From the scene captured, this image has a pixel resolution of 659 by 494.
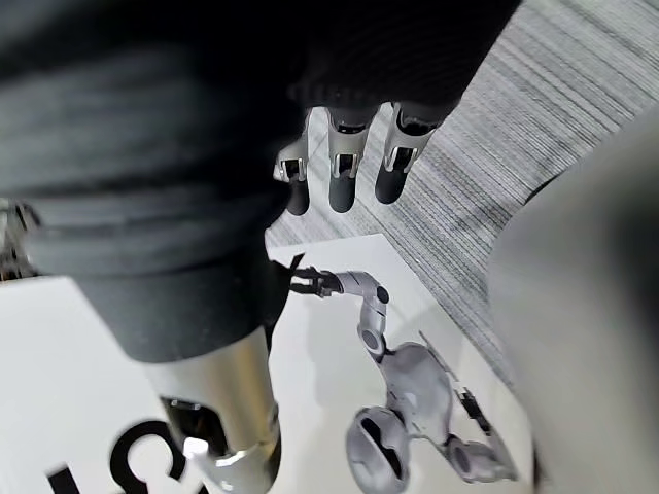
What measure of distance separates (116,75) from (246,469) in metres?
0.096

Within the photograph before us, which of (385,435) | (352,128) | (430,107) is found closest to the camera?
(430,107)

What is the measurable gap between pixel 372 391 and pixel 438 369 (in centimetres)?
14.0

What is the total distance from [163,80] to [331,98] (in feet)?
0.144

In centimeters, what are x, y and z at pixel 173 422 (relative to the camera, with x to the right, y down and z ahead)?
(-3.5, 4.0, 7.6)

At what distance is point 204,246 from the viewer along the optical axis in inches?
2.29

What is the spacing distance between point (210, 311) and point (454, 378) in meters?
0.441

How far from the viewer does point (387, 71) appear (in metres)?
0.074

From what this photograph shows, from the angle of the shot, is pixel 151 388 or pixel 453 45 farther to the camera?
pixel 151 388

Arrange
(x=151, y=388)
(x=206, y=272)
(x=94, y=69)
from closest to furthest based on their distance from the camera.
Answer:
(x=94, y=69) → (x=206, y=272) → (x=151, y=388)

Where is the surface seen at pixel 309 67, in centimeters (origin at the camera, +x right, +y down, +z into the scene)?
(-0.2, -3.8, 6.1)

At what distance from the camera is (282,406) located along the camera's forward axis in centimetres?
25.2

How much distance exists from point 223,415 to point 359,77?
86mm

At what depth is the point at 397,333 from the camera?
40.1 centimetres

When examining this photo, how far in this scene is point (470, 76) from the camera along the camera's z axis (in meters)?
0.082

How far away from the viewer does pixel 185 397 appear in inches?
2.72

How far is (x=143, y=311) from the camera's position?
0.059m

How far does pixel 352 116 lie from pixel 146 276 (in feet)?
0.358

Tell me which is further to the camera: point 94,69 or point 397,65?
point 397,65

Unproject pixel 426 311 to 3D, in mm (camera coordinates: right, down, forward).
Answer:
(183, 88, 520)

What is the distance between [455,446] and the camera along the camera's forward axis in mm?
332

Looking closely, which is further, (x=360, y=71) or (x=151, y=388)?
(x=151, y=388)

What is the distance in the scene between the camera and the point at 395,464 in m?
0.275
